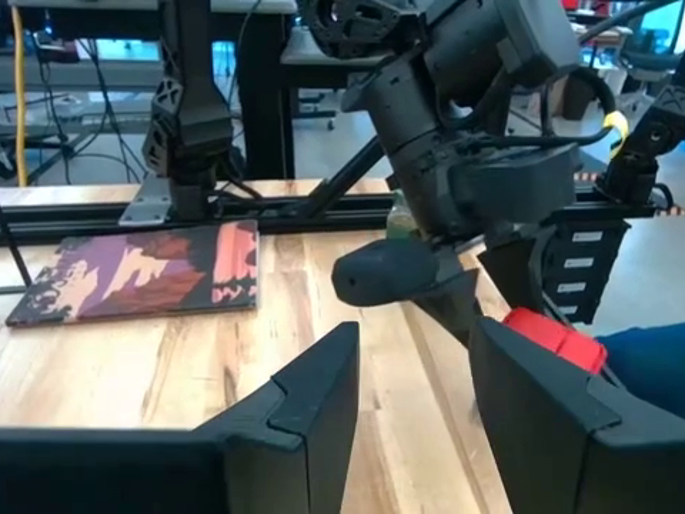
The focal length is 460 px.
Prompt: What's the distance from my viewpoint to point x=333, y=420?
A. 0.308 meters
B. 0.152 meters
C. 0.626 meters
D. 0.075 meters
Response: D.

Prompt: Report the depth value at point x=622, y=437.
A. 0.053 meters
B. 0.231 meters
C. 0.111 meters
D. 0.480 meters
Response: A.

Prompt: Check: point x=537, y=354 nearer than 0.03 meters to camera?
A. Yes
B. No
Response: B.

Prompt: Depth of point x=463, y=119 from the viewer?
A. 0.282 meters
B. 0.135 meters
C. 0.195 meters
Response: A.

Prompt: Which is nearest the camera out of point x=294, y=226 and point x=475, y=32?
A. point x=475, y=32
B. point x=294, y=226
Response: A.

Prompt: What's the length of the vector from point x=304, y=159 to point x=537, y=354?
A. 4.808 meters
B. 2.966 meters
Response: B.

